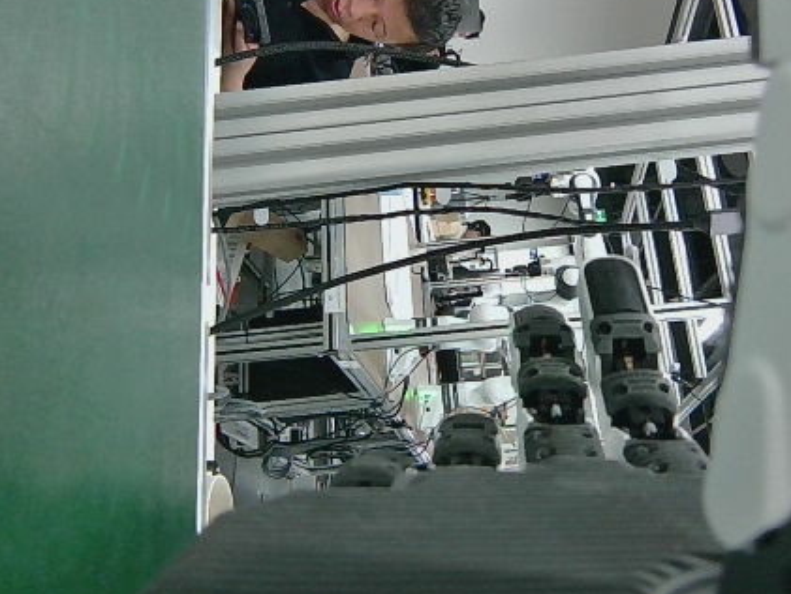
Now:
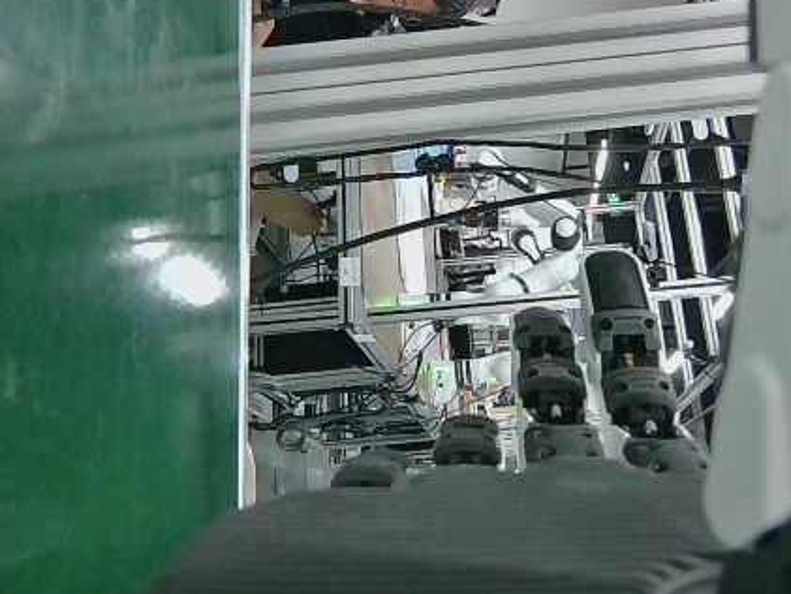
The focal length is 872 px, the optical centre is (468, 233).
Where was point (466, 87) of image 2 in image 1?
[446, 129]
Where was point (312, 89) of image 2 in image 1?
[291, 131]
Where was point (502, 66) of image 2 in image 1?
[481, 108]
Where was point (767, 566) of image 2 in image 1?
on the gripper
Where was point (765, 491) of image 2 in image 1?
on the gripper
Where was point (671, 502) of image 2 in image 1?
on the gripper
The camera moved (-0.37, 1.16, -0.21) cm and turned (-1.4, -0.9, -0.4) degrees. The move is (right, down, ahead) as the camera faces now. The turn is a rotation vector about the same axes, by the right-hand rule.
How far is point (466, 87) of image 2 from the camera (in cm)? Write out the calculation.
In image 1: (446, 129)
Lens distortion: small
With the camera's turn undone = (446, 129) rotated by (1.4, 0.9, 0.4) degrees = (460, 107)
Parallax in y = 107 − 87 = 20 px
Pixels from centre = 107 − 233 = -126 px
Depth = (focal length × move down − pixels from centre × move ahead) ÷ parallax = (872 × 1.16 − (-126) × (-0.21)) ÷ 20 = (1011.52 − 26.46) ÷ 20 = 985.06 ÷ 20 = 49.3 cm
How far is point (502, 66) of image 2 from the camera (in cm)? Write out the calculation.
In image 1: (481, 108)
Lens distortion: small
With the camera's turn undone = (481, 108) rotated by (1.4, 0.9, 0.4) degrees = (496, 86)
Parallax in y = 86 − 66 = 20 px
Pixels from centre = 86 − 233 = -147 px
Depth = (focal length × move down − pixels from centre × move ahead) ÷ parallax = (872 × 1.16 − (-147) × (-0.21)) ÷ 20 = (1011.52 − 30.87) ÷ 20 = 980.65 ÷ 20 = 49.0 cm
